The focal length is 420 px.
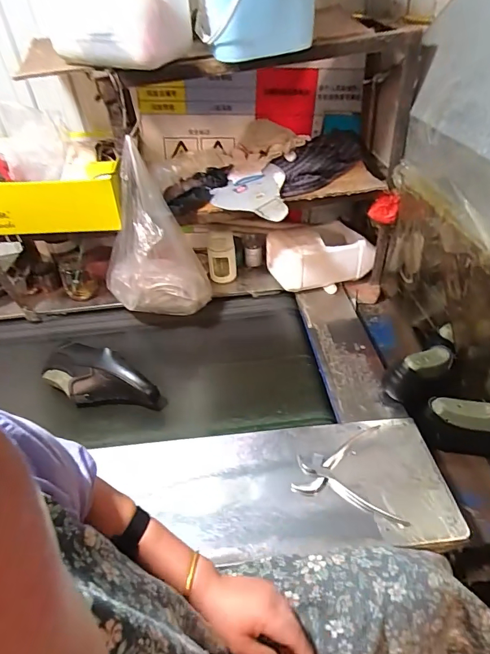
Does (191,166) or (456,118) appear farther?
(191,166)

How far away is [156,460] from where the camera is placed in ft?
2.37

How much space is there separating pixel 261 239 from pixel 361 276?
0.997 feet

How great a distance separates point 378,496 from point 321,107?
0.93 m

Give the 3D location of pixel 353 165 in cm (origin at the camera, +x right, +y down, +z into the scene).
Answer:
(26.6, -39.6, 104.4)

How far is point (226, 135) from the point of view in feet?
3.56

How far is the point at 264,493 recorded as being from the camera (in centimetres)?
68.6

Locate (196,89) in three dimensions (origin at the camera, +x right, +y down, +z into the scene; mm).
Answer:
(-118, -582, 1040)

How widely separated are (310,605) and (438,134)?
80.2cm

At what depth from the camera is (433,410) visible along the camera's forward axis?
2.552 feet

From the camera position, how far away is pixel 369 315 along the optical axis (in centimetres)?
116.6

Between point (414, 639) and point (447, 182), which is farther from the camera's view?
point (447, 182)

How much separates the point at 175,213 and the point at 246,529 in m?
0.65

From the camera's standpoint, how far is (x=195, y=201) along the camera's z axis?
961mm

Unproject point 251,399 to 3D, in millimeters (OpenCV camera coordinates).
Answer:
(13, 148, 872)

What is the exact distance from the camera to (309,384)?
0.90 metres

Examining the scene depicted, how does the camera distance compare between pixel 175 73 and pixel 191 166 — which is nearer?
pixel 175 73

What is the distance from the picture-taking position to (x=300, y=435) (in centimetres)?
75.8

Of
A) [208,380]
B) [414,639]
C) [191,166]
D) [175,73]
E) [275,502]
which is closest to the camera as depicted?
[414,639]

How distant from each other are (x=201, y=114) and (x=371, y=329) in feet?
2.25

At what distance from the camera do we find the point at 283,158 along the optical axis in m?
1.04

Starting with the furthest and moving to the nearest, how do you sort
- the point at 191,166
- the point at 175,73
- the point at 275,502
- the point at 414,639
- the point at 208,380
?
the point at 191,166 → the point at 208,380 → the point at 175,73 → the point at 275,502 → the point at 414,639

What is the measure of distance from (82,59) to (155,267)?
0.41m
